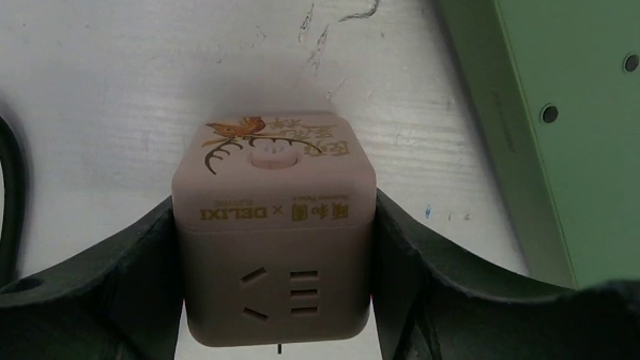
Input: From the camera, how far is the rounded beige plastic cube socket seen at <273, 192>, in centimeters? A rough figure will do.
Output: 11
